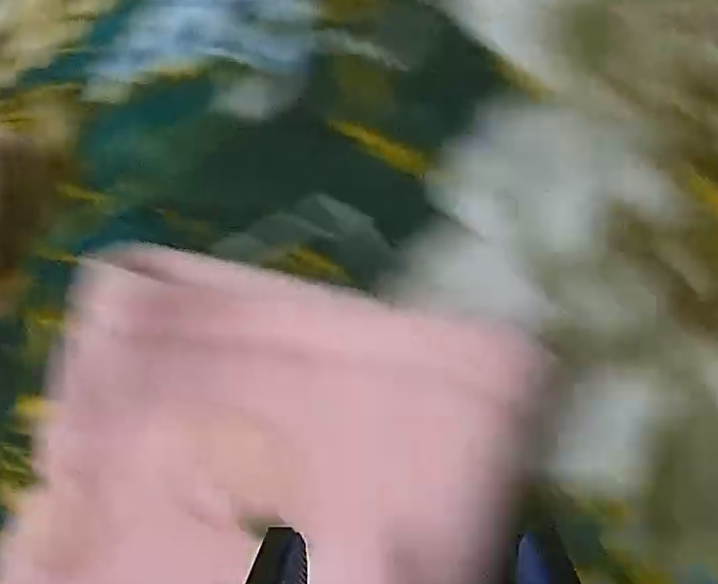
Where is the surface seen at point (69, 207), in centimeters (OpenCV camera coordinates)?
(-12.2, -3.9, 24.9)

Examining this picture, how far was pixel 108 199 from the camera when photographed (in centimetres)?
24.0

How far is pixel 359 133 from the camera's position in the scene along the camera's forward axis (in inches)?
7.92

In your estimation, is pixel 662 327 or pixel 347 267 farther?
pixel 347 267

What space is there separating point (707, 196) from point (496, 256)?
0.206ft

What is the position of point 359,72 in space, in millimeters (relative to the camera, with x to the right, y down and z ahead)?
(-1, -73, 205)

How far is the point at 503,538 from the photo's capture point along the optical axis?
0.157 meters

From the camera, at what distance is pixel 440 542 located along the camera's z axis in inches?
6.17

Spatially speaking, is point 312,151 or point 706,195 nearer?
point 706,195

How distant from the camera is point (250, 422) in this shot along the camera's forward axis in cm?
18.6

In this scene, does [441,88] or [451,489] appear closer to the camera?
[451,489]

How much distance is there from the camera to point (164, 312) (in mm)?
203

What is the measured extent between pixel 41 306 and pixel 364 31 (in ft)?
0.553

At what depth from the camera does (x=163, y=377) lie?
0.661 ft

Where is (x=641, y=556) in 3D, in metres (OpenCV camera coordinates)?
(0.076, 0.069, 0.148)

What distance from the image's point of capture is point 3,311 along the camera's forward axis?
10.19 inches

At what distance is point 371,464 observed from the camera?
16.7 centimetres

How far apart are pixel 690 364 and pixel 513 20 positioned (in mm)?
117

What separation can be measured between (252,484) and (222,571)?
0.098 ft

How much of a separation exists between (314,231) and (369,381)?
5.5 centimetres

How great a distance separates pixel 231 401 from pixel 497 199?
0.099 meters
